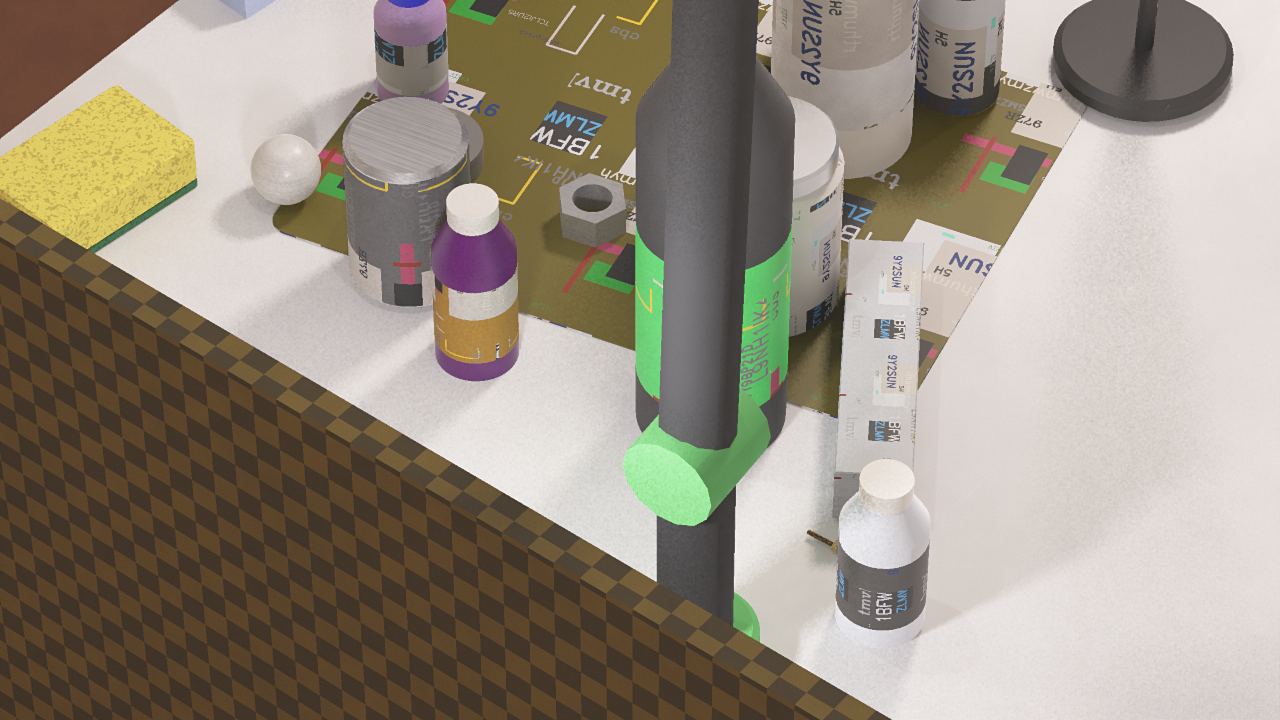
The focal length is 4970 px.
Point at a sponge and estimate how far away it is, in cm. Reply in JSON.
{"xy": [100, 169], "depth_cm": 299.0}
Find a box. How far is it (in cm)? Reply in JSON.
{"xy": [878, 360], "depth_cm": 287.5}
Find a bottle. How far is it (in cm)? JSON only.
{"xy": [475, 287], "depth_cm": 286.4}
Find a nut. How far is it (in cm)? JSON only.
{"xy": [592, 198], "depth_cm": 301.4}
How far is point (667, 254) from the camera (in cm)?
252.1
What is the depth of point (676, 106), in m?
2.442
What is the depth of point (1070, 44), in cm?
309.9
